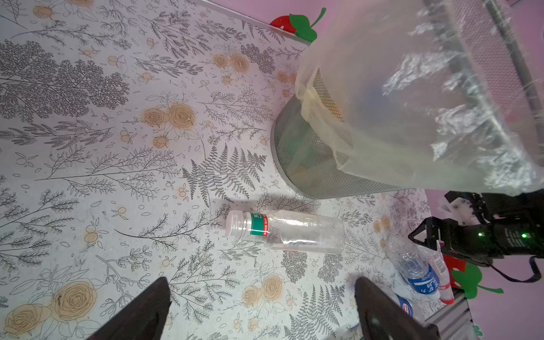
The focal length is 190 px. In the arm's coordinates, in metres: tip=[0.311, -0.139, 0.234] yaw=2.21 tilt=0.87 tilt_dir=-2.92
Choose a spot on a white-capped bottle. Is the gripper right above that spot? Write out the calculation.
White-capped bottle: at (289, 230)
Where the gripper would land: (201, 254)
Error right in the image ≈ 0.117 m
Error up in the image ≈ 0.032 m
Image right, in the arm's axes = (cos(yaw), sin(yaw)) = (cos(2.21), sin(2.21)) = (-0.597, 0.803)
Image up, in the arm's axes = (-sin(yaw), cos(yaw)) = (-0.803, -0.597)
Move = error right × image right + error up × image up = 0.117 × (-0.597, 0.803) + 0.032 × (-0.803, -0.597) = (-0.096, 0.075) m
Goal = tip + move = (0.311, -0.139) + (-0.096, 0.075) = (0.215, -0.064) m
Distance to move = √((-0.096)² + 0.075²) = 0.122 m
Lined up (within 0.02 m)? 0.122 ≥ 0.02, so no
